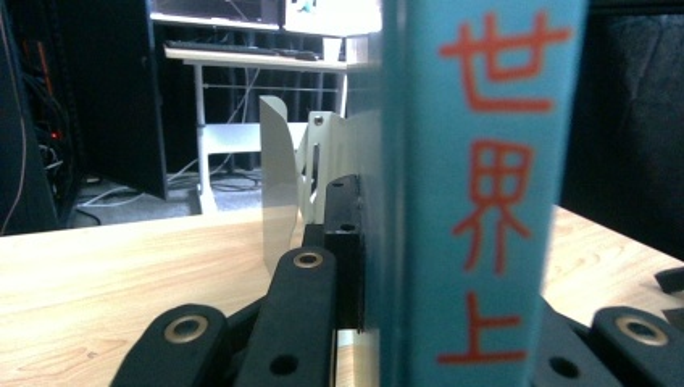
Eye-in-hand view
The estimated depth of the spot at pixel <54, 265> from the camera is 33 cm.
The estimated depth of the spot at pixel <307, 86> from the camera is 197 cm.
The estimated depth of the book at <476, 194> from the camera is 4 cm.
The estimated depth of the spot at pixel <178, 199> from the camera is 182 cm.
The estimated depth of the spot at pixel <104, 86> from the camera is 147 cm.
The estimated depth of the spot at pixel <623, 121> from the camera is 119 cm.
